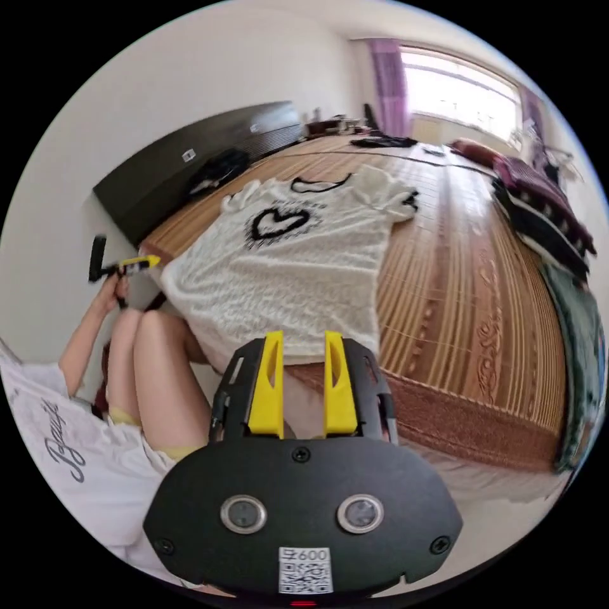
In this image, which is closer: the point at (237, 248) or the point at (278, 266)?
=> point at (278, 266)
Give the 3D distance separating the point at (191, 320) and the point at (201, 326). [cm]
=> 4.4
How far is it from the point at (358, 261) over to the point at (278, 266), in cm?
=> 17.6
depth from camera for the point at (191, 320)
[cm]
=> 40.1
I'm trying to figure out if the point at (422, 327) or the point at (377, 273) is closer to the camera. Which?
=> point at (422, 327)
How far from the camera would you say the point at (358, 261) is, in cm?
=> 33.9
